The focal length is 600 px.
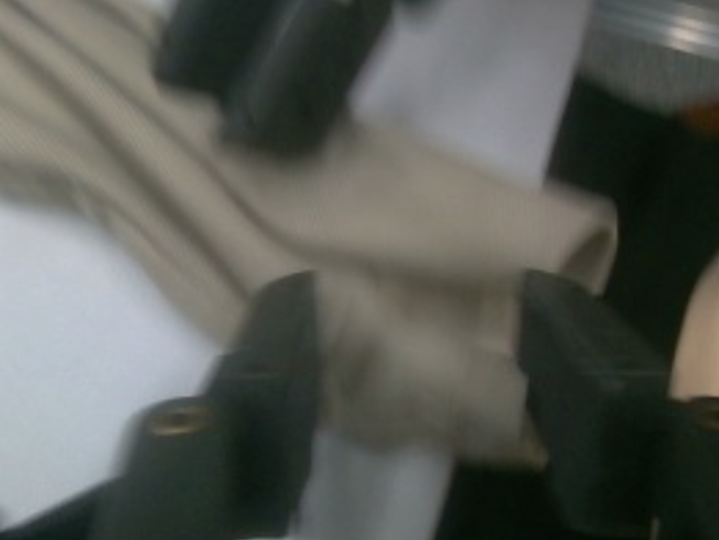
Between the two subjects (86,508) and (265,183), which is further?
(265,183)

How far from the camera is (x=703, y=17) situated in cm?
124.4

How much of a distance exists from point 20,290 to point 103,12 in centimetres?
8.0

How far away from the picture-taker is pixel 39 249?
12.6 cm

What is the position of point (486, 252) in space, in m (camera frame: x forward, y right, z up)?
(0.124, 0.026, 0.004)

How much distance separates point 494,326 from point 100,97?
0.10 meters

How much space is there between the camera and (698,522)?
5.4 centimetres

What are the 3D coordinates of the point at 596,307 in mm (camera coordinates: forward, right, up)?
(89, 35, -6)

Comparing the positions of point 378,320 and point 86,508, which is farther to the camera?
point 378,320

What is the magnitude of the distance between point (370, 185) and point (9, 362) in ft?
0.28

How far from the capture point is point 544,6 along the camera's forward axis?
0.18m

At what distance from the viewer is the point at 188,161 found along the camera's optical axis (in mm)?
132

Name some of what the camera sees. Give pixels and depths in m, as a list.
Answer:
- hem [411, 367]: 0.111 m

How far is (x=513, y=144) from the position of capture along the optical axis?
0.523 feet

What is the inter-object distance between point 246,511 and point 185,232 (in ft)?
0.23

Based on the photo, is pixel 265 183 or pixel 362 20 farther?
pixel 265 183

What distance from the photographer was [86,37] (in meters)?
0.15

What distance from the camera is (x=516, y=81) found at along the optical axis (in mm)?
169
